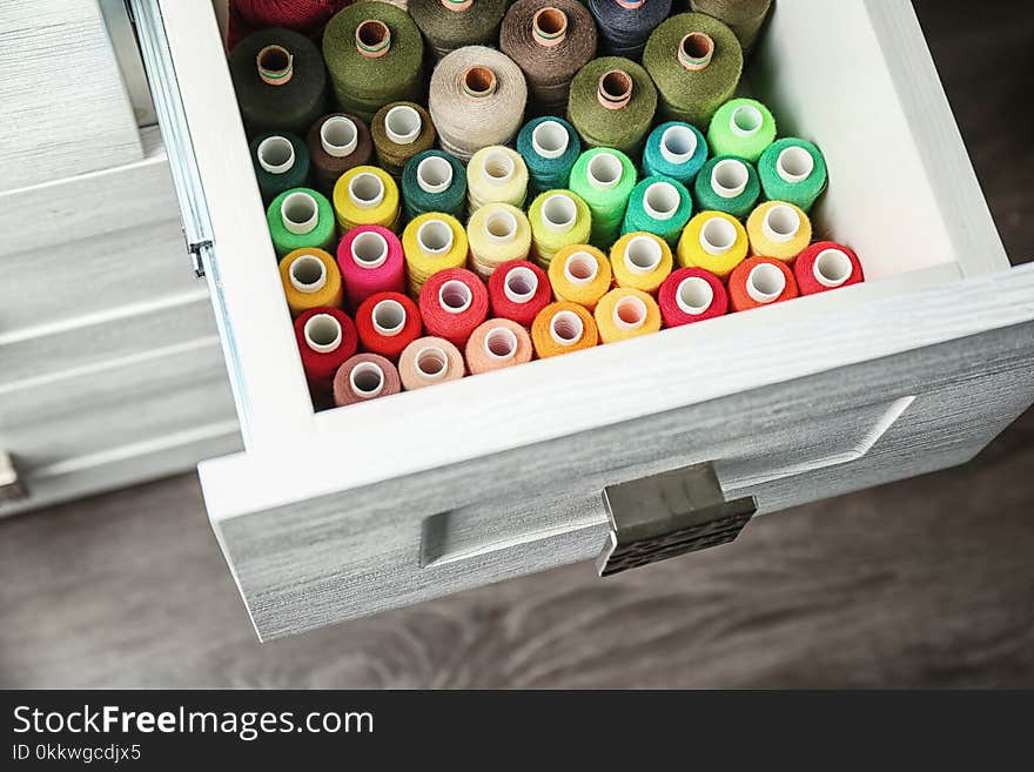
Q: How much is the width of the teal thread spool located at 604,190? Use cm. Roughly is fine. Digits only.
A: 4
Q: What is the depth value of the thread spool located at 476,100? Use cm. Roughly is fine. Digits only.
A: 106
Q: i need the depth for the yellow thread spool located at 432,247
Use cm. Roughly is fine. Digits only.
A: 106
